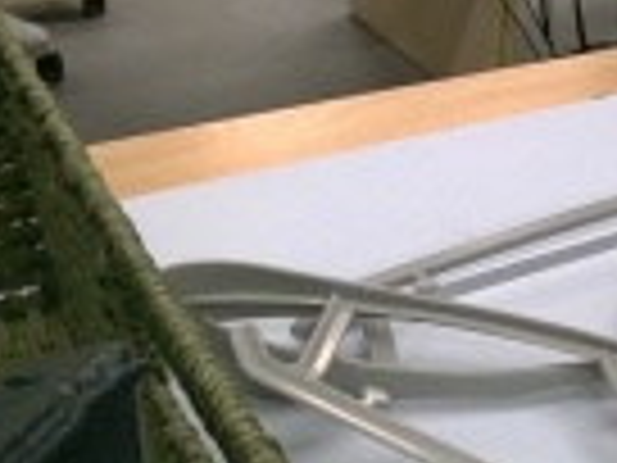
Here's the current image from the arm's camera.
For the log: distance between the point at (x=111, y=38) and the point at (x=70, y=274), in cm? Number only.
186.3
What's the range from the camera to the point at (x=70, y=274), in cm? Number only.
34.9
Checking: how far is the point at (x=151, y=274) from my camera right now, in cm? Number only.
23.1
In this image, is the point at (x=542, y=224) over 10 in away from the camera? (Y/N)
Y
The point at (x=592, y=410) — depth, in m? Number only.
0.359
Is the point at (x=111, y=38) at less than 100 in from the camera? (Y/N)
Y
